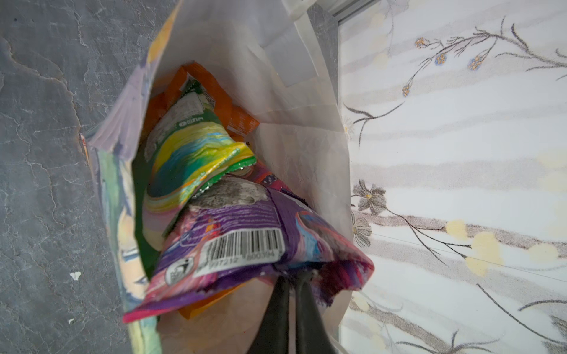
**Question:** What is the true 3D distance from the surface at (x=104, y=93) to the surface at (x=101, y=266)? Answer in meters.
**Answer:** 0.203 m

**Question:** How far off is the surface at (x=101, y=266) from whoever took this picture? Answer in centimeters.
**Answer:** 25.1 cm

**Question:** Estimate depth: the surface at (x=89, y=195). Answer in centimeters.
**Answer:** 24.3 cm

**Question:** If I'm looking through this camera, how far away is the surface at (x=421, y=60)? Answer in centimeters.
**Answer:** 45.4 cm

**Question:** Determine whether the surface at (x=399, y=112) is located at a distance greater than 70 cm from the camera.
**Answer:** no

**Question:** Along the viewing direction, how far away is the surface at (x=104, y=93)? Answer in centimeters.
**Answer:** 25.0 cm

